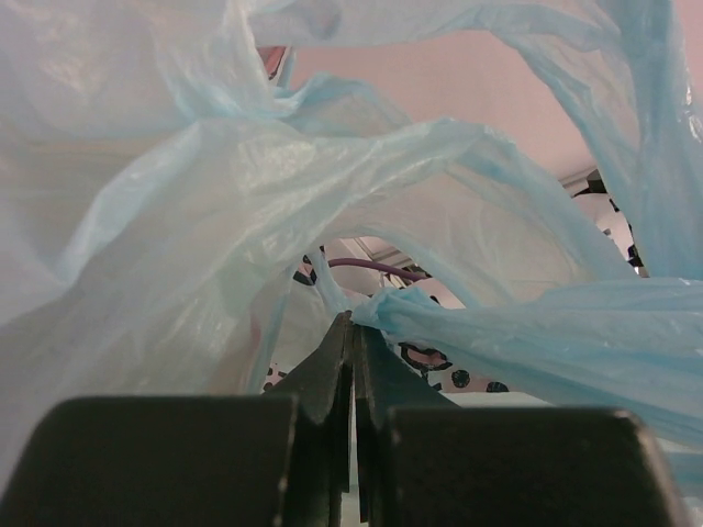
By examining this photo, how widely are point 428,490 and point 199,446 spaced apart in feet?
0.055

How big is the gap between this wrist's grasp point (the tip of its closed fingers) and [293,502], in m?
0.111

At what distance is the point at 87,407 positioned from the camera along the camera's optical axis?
3.3 cm

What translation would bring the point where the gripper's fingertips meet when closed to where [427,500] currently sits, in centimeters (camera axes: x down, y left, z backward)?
(-0.2, -0.6, 12.0)

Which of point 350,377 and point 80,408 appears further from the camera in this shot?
point 350,377

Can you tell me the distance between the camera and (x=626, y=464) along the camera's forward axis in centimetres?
3.1

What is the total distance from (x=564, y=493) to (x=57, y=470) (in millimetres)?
36

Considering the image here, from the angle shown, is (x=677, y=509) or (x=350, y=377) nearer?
(x=677, y=509)

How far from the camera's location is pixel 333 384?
85 millimetres

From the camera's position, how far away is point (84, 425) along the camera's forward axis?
3.2 cm

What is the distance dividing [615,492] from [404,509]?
15 millimetres

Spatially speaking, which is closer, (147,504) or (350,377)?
(147,504)

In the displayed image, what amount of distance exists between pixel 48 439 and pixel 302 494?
0.024 m

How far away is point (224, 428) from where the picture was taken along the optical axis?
0.106ft

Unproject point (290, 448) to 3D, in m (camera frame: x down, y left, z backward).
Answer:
(0.014, 0.005, -0.033)

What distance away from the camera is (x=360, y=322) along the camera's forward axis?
13.2 centimetres

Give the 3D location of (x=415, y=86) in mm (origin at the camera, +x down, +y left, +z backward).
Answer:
(-213, -69, -510)

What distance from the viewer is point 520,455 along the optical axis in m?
0.031

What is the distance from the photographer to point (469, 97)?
513mm

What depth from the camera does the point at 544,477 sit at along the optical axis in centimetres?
3.0

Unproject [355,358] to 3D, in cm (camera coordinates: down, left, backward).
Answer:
(2.2, 0.1, -10.3)

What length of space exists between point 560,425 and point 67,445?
37mm

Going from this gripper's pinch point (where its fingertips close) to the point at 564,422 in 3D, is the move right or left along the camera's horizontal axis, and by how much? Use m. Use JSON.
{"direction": "right", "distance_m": 0.017}

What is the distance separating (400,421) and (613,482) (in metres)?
0.015
